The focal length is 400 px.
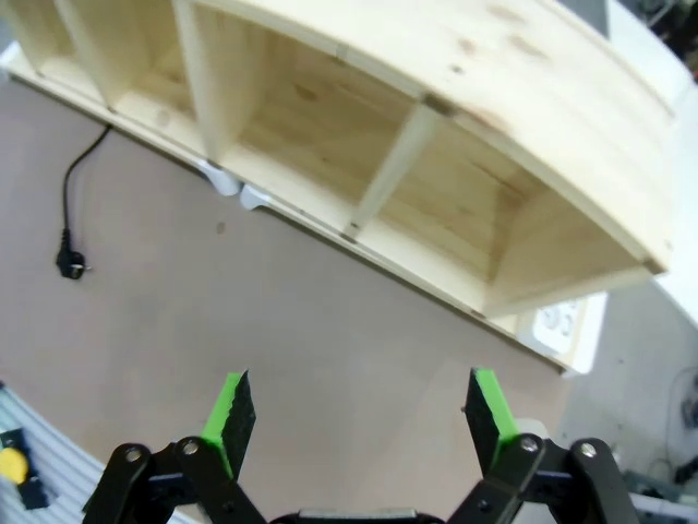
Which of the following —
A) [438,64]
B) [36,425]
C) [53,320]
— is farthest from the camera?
[36,425]

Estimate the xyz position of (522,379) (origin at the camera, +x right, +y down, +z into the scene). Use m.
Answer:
(0.262, 0.164, 0.545)

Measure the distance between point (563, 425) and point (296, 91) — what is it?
174.2 cm

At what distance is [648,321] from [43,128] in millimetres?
2598

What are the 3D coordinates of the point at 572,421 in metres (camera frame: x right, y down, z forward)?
(1.028, 0.698, 1.538)

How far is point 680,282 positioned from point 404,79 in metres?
0.909

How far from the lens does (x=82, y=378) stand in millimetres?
417

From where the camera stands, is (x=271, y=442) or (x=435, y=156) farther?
(x=435, y=156)

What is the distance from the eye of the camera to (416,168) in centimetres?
50.1

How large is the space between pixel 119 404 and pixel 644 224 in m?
0.572

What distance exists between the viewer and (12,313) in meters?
0.408

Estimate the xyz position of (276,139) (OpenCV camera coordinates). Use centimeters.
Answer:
(-9.1, -16.4, 47.2)

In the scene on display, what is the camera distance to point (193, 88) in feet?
1.043

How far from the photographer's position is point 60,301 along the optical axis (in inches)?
16.98

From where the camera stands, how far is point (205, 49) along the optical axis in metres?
0.273

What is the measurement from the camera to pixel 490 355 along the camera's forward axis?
0.541 m

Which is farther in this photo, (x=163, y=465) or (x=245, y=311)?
(x=245, y=311)

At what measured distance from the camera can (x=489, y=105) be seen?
0.211m

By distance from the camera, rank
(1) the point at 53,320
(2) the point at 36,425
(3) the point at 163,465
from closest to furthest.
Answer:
1. (3) the point at 163,465
2. (1) the point at 53,320
3. (2) the point at 36,425

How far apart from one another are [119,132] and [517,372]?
0.699 m

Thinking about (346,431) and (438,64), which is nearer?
(438,64)

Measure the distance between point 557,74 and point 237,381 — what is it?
0.927 feet

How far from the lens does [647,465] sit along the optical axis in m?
1.585
